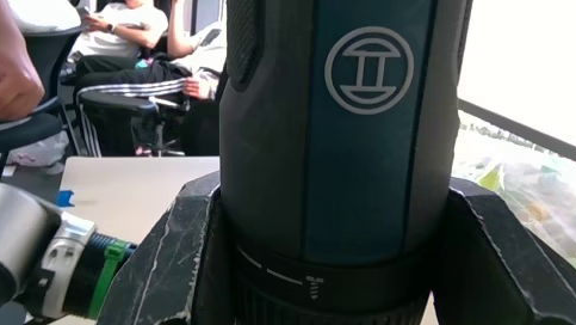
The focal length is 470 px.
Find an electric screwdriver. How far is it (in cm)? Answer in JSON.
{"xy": [342, 86], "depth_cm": 6.1}
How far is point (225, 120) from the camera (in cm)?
7.1
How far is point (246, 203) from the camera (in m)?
0.07
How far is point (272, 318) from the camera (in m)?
0.08
